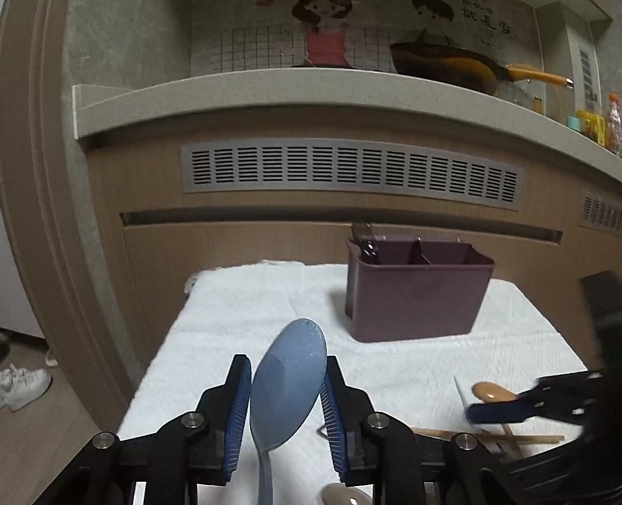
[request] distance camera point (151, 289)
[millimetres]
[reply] 522
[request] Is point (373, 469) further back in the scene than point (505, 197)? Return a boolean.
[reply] false
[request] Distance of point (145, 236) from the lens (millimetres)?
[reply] 480
